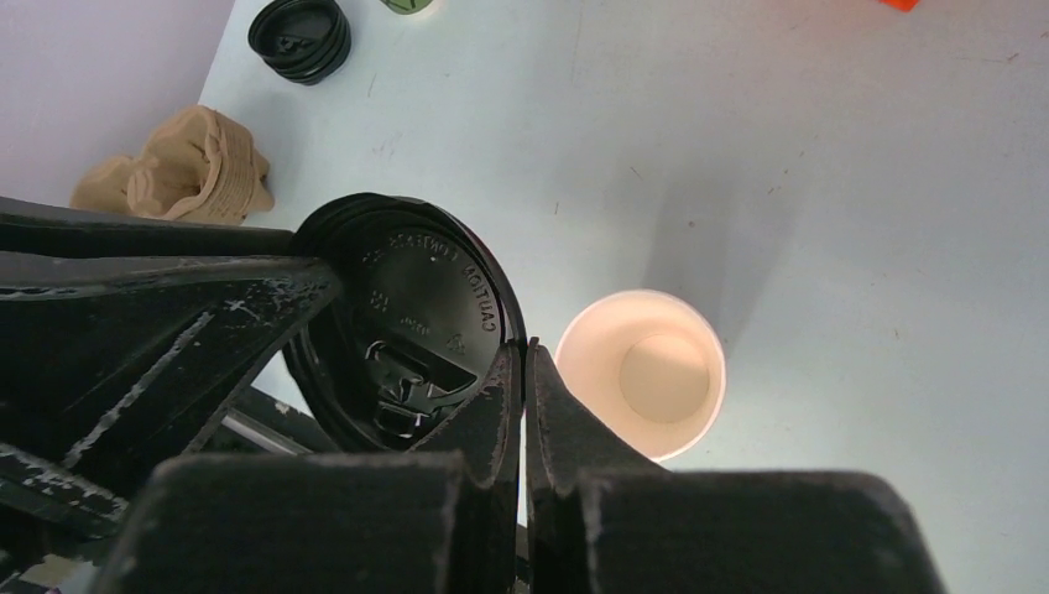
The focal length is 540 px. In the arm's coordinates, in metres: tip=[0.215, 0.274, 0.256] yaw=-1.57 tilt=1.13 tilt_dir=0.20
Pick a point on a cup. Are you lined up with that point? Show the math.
Cup: at (638, 358)
Spot straight below the gripper: (662, 385)
Error right in the picture ~ -0.015 m
Error up in the picture ~ 0.019 m
Picture right, in the arm's axes = (cos(yaw), sin(yaw)) = (cos(-1.57), sin(-1.57)) = (0.001, -1.000)
Picture up, in the arm's axes = (-sin(yaw), cos(yaw)) = (1.000, 0.001)
Move = error right * picture right + error up * picture up = -0.015 * (0.001, -1.000) + 0.019 * (1.000, 0.001) = (0.019, 0.015) m
Target = tip + move = (0.215, 0.274) + (0.019, 0.015) = (0.234, 0.289) m
Distance to move = sqrt(0.019**2 + 0.015**2) = 0.024 m
Lined up (within 0.02 m)? 0.024 >= 0.02, so no
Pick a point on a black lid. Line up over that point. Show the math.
Black lid: at (391, 355)
Spot straight below the gripper: (662, 385)
Error right in the picture ~ -0.047 m
Error up in the picture ~ 0.002 m
Picture right, in the arm's axes = (cos(yaw), sin(yaw)) = (cos(-1.57), sin(-1.57)) = (0.001, -1.000)
Picture up, in the arm's axes = (-sin(yaw), cos(yaw)) = (1.000, 0.001)
Move = error right * picture right + error up * picture up = -0.047 * (0.001, -1.000) + 0.002 * (1.000, 0.001) = (0.002, 0.047) m
Target = tip + move = (0.215, 0.274) + (0.002, 0.047) = (0.217, 0.321) m
Distance to move = sqrt(0.002**2 + 0.047**2) = 0.047 m
Already lined up (within 0.02 m)? 0.047 >= 0.02, so no
